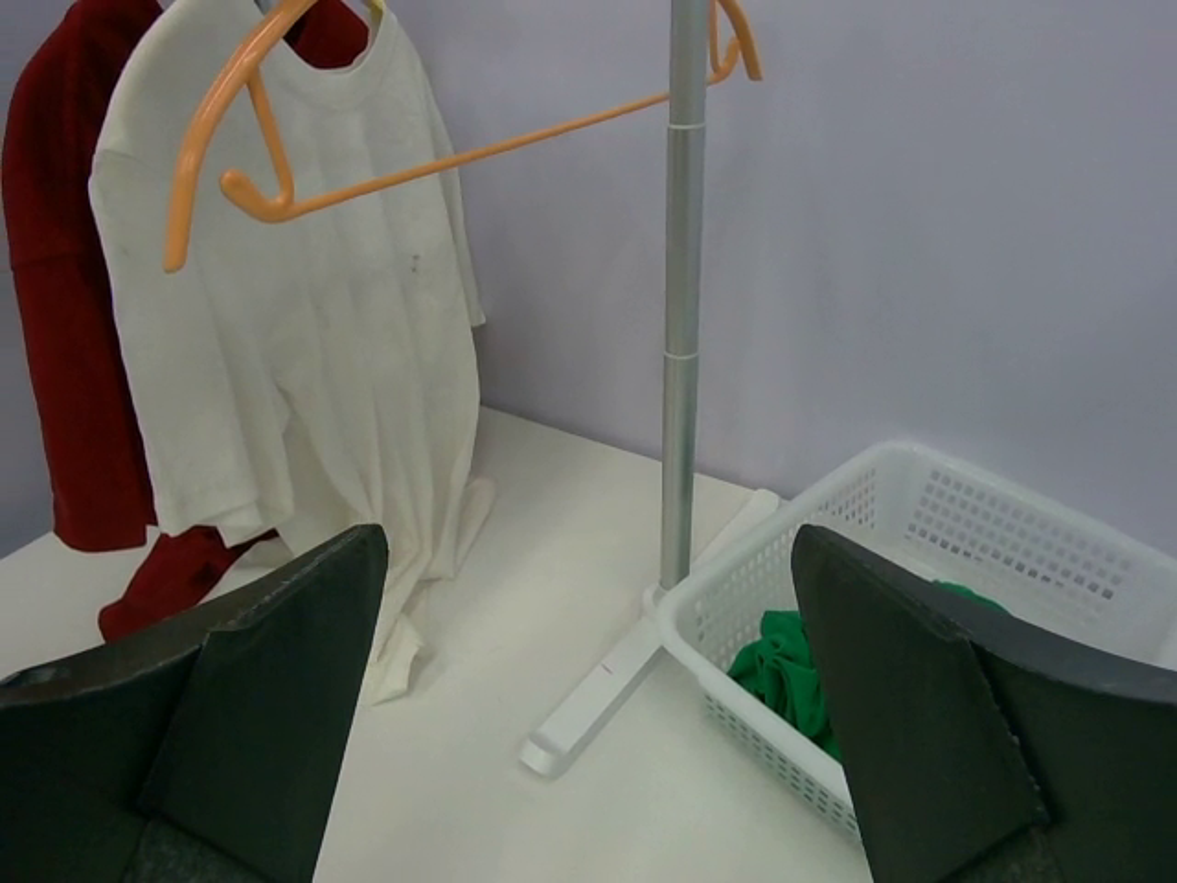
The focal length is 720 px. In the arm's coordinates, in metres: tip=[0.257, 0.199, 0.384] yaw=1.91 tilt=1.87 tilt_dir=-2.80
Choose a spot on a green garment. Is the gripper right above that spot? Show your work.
Green garment: at (775, 670)
Spot straight below the gripper: below the image
Offset right in the image ≈ 0.112 m
Offset up in the image ≈ 0.189 m
Image right, in the arm's axes = (cos(yaw), sin(yaw)) = (cos(1.91), sin(1.91)) = (-0.333, 0.943)
Image up, in the arm's axes = (-sin(yaw), cos(yaw)) = (-0.943, -0.333)
Move = offset right × image right + offset up × image up = 0.112 × (-0.333, 0.943) + 0.189 × (-0.943, -0.333) = (-0.216, 0.043) m
Target = tip + move = (0.257, 0.199) + (-0.216, 0.043) = (0.041, 0.242) m
Distance to move = √((-0.216)² + 0.043²) = 0.220 m
Lined up (within 0.02 m)? 0.220 ≥ 0.02, so no
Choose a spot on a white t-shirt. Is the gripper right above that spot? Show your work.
White t-shirt: at (304, 376)
Spot straight below the gripper: below the image
Offset right in the image ≈ -0.209 m
Offset up in the image ≈ 0.349 m
Image right, in the arm's axes = (cos(yaw), sin(yaw)) = (cos(1.91), sin(1.91)) = (-0.333, 0.943)
Image up, in the arm's axes = (-sin(yaw), cos(yaw)) = (-0.943, -0.333)
Move = offset right × image right + offset up × image up = -0.209 × (-0.333, 0.943) + 0.349 × (-0.943, -0.333) = (-0.260, -0.313) m
Target = tip + move = (0.257, 0.199) + (-0.260, -0.313) = (-0.003, -0.114) m
Distance to move = √((-0.260)² + (-0.313)²) = 0.407 m
Lined up (within 0.02 m)? 0.407 ≥ 0.02, so no
